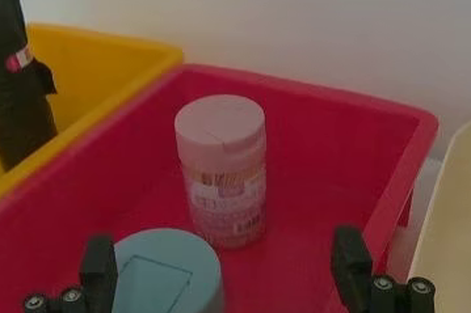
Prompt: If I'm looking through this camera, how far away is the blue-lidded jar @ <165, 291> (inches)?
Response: ~7.2 inches.

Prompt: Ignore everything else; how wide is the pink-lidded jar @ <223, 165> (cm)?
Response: ~4.5 centimeters.

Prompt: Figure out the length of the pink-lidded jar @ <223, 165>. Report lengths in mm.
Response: ~89 millimeters.

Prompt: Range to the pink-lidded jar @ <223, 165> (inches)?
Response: ~10.5 inches.

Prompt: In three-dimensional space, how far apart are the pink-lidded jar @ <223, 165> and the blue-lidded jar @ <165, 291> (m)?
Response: ~0.095 meters.

